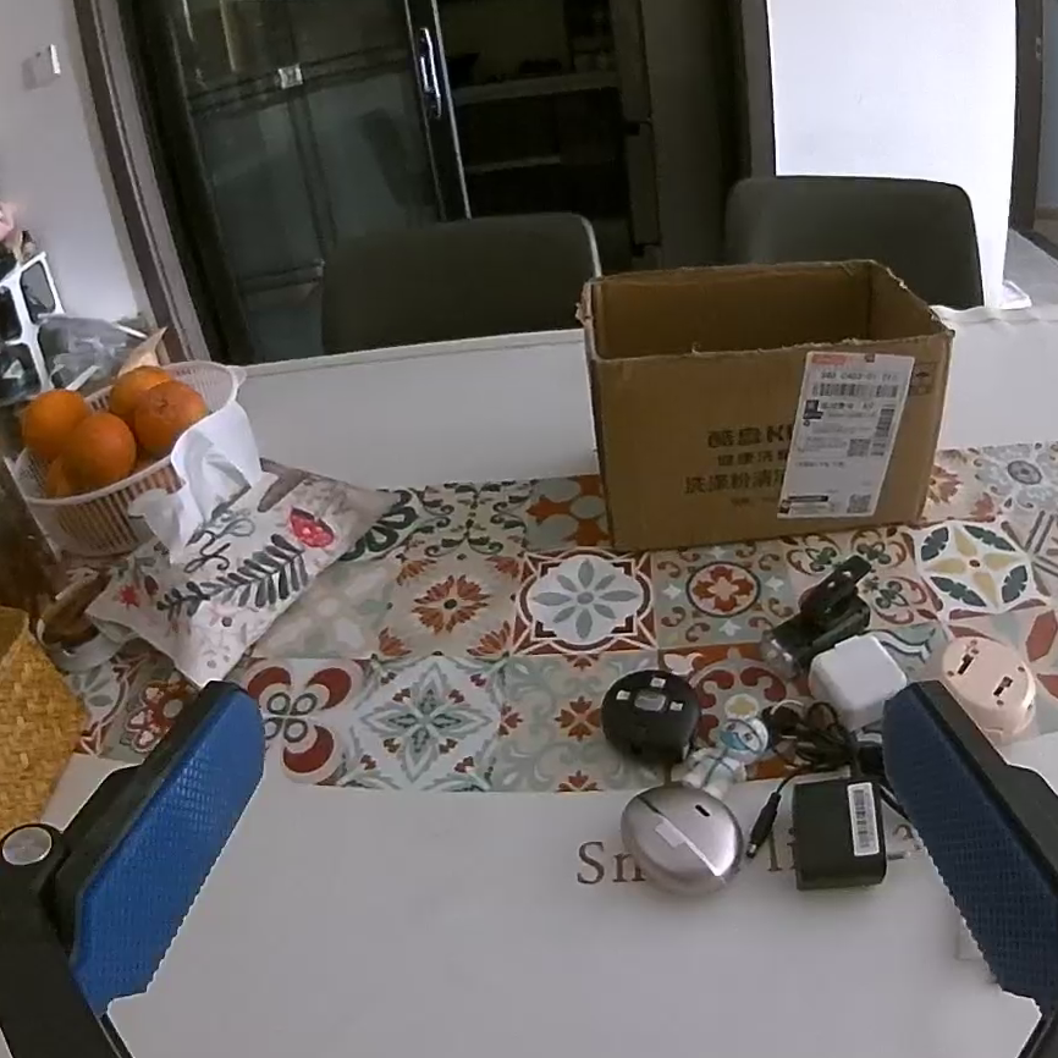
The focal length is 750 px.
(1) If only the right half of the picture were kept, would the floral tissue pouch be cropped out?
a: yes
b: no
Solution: a
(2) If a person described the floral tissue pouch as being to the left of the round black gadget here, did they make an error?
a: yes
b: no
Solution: b
